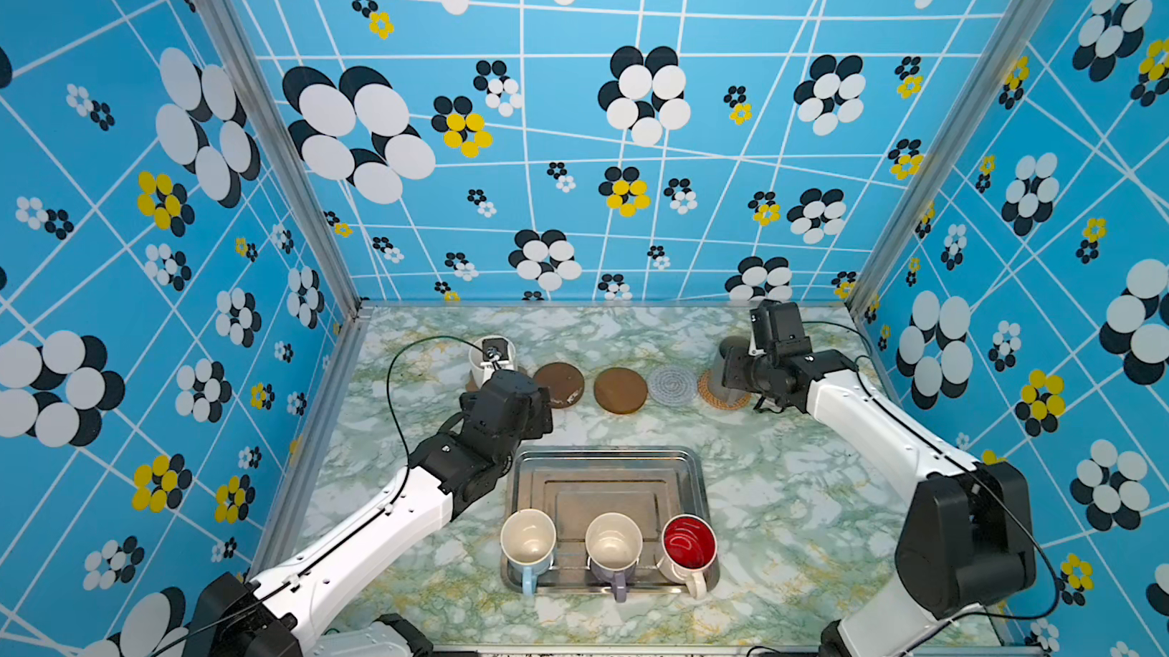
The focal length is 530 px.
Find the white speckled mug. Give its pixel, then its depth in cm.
(487, 355), 67.3 cm
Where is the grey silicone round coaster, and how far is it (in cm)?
(671, 385), 107.5 cm
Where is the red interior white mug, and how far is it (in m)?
(689, 542), 0.859 m
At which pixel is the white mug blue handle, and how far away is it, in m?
(528, 539), 0.869 m
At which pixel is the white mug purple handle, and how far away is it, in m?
(613, 542), 0.870 m
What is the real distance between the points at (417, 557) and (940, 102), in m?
1.174
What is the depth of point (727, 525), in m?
0.899
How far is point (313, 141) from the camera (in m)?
0.955
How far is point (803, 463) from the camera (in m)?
0.973
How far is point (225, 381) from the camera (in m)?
0.837
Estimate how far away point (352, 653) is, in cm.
54.9
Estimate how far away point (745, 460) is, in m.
0.976
